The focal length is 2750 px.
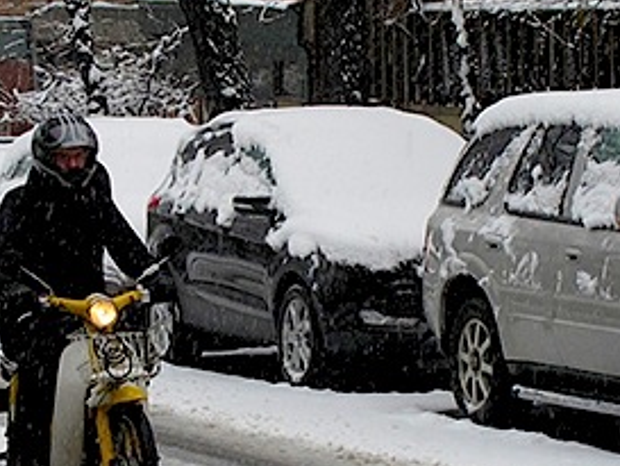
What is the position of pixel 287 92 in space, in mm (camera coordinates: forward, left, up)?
(40865, 335, 2085)

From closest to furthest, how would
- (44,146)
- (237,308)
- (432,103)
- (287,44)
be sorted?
(44,146) < (237,308) < (432,103) < (287,44)

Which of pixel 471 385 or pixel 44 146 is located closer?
pixel 44 146

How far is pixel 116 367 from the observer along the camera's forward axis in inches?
433

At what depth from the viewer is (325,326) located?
57.4ft

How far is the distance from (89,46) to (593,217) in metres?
19.7

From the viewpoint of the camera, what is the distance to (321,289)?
17.5m

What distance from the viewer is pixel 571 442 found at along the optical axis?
48.0 ft

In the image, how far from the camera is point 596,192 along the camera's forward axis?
14.5 metres

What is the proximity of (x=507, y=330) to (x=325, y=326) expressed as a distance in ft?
8.25

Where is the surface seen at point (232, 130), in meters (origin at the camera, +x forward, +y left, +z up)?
(20.04, 0.56, 0.74)

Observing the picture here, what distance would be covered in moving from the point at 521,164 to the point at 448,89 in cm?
1743

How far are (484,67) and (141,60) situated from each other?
31.7 feet

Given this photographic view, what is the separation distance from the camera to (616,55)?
92.0 feet

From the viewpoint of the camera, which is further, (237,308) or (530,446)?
(237,308)

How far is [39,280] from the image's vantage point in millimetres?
11407

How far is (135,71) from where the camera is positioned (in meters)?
39.1

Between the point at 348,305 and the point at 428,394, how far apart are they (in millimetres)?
769

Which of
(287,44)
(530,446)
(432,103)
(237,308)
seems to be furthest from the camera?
(287,44)

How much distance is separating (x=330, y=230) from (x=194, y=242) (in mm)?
2226

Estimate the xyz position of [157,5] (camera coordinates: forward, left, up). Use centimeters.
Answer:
(4284, 235, 351)

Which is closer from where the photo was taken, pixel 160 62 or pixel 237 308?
pixel 237 308

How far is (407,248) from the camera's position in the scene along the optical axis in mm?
17680
